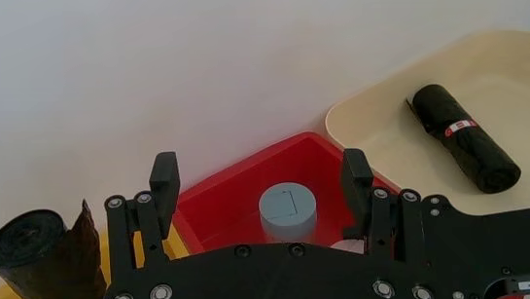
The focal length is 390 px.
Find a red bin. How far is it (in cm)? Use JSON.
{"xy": [261, 177], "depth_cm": 41.8}
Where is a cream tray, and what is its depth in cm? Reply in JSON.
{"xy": [376, 110], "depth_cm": 48.7}
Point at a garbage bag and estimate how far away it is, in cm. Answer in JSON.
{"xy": [463, 138], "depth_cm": 43.5}
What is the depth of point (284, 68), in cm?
39.8
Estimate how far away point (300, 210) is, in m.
0.327
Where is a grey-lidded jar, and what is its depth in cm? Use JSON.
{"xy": [288, 213], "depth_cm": 32.7}
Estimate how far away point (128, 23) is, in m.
0.303
